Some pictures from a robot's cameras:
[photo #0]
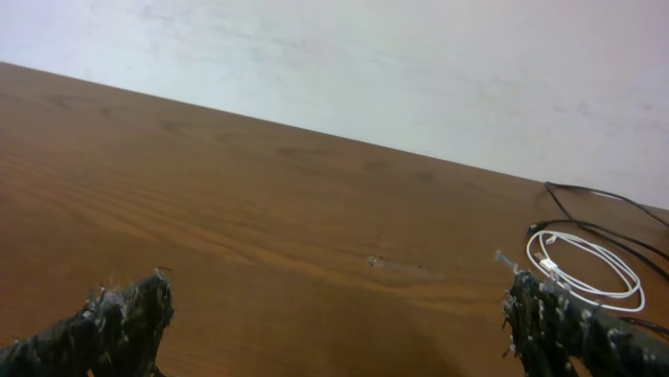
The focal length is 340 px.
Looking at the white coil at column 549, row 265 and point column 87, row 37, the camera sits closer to the white coil at column 549, row 265.
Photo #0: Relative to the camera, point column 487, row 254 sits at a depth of 402 mm.
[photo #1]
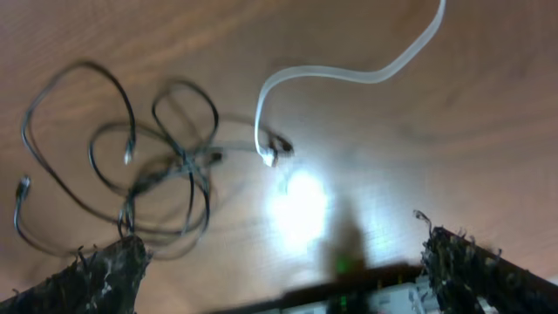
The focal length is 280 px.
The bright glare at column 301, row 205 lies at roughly 391 mm from the camera.
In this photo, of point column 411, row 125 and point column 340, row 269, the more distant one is point column 340, row 269.
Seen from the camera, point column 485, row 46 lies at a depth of 293 mm.
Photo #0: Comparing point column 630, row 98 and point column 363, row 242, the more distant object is point column 630, row 98.
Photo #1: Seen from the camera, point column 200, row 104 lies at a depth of 367 mm.
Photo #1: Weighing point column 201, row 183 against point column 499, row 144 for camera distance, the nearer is point column 499, row 144.
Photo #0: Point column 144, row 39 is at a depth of 593 mm.
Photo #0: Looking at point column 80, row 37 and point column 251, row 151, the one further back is point column 80, row 37.
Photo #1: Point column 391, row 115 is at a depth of 332 mm.
